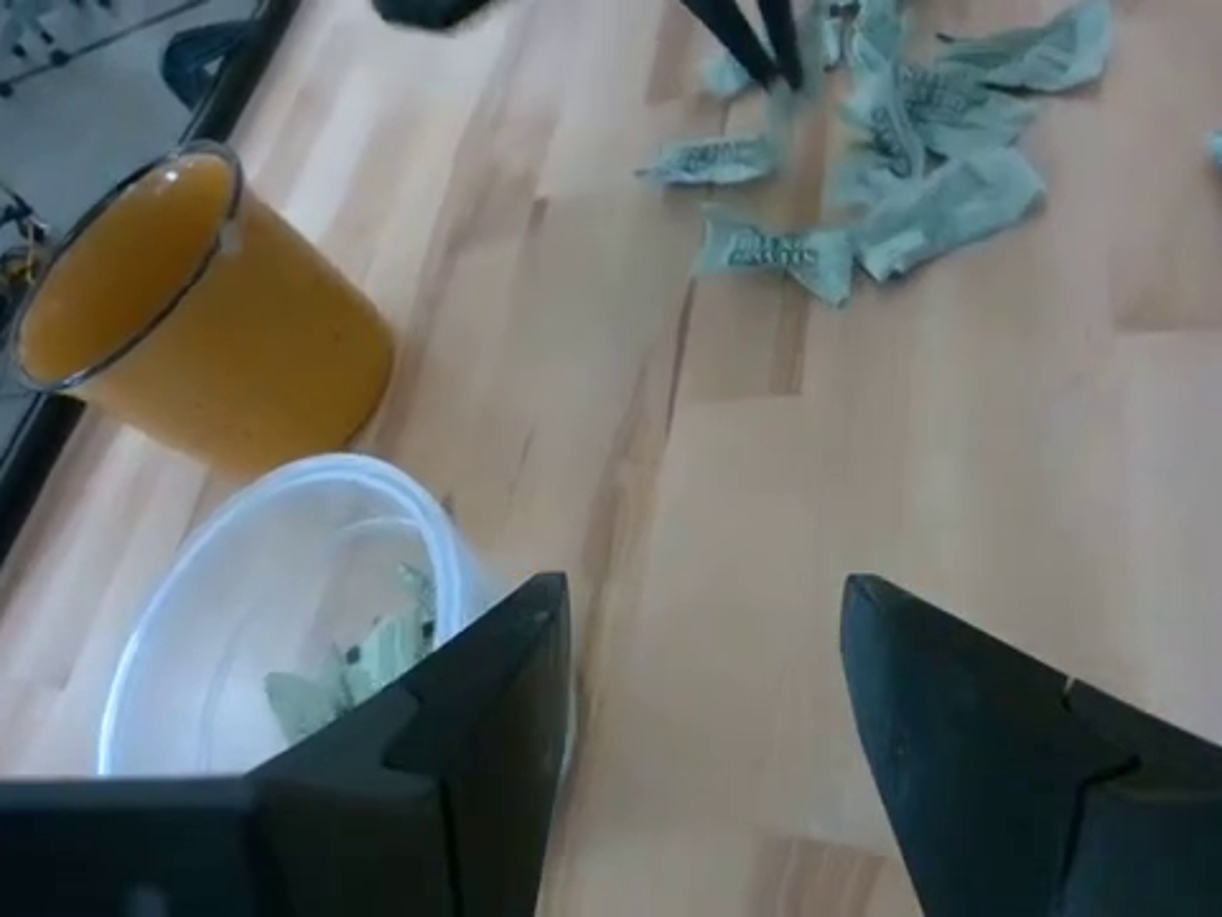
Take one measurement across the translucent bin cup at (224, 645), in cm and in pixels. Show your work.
True size ≈ 9.8 cm
Opposite edges: (100, 728), (437, 503)
Size in the image = √((437 − 100)² + (728 − 503)²) = 405 px
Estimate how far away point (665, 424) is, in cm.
27.7
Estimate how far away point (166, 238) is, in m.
0.334
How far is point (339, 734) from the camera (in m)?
0.064
